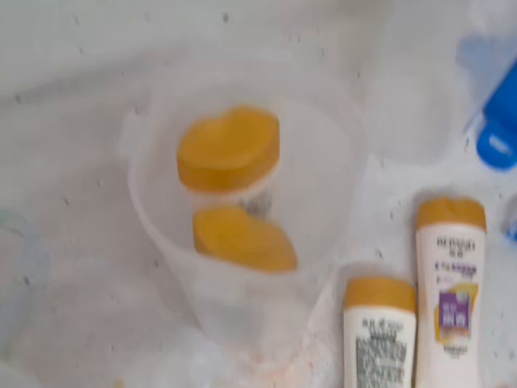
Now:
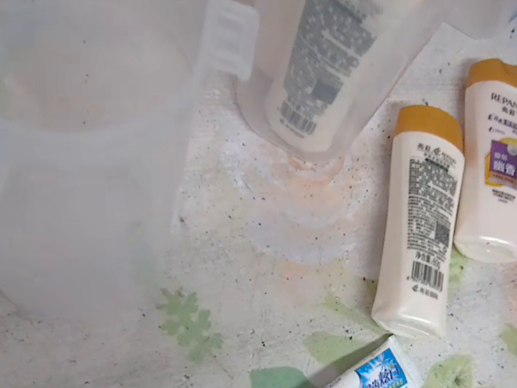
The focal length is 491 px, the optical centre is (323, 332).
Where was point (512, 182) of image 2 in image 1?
[464, 332]
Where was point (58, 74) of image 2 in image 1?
[52, 342]
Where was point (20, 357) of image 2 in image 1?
out of view
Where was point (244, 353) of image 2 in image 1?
out of view
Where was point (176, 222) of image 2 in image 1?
out of view
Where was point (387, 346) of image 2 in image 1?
out of view
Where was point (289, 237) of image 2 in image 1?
out of view
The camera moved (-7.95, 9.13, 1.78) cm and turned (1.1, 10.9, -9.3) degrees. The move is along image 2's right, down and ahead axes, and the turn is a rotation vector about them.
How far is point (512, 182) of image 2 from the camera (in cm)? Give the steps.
Match in image 1: (464, 332)
Lens distortion: small, but non-square pixels can throw off triangulation
Depth ≈ 27.0 cm
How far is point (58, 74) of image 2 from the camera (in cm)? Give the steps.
Match in image 1: (52, 342)
Lens distortion: small, but non-square pixels can throw off triangulation
Depth ≈ 22.3 cm
